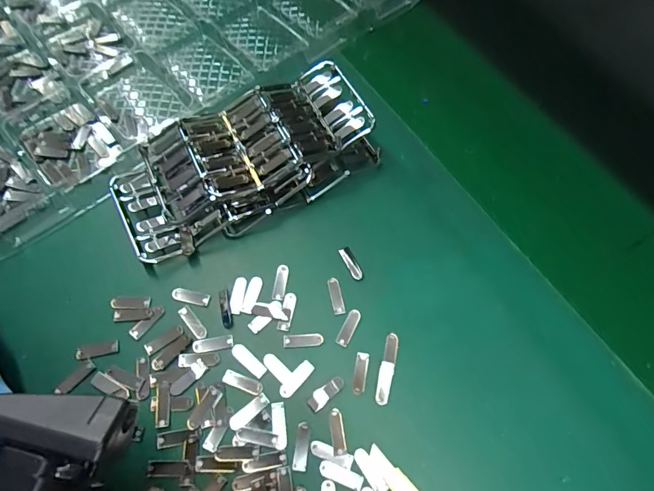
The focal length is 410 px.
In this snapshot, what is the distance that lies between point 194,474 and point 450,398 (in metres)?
0.172

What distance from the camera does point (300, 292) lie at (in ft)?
1.018

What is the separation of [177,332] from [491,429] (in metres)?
0.224

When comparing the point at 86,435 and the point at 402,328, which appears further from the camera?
the point at 402,328

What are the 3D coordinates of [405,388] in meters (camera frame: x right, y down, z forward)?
(0.053, 0.098, 0.279)

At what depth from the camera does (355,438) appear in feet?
0.868

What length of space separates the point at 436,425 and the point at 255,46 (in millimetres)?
382

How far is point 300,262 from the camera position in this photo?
1.047 ft

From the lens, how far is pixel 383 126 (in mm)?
380

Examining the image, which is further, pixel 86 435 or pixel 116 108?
pixel 116 108

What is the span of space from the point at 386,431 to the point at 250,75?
33.3cm

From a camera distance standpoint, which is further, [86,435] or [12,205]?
[12,205]

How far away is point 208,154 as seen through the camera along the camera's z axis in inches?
13.23

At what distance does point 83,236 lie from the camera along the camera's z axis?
0.330m

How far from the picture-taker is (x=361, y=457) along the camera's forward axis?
0.260 m

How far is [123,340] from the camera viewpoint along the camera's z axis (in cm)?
28.9

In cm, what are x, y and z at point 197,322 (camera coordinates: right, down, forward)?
(-9.3, 5.6, 29.5)

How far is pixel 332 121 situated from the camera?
344 mm

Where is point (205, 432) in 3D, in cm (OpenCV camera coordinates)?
(-7.8, 12.1, 26.4)

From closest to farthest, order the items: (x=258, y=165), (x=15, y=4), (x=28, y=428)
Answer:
(x=28, y=428)
(x=258, y=165)
(x=15, y=4)

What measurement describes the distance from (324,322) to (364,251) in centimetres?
6.6

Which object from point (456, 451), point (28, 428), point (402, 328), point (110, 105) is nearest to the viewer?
point (28, 428)

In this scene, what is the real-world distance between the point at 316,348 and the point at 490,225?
18.1cm
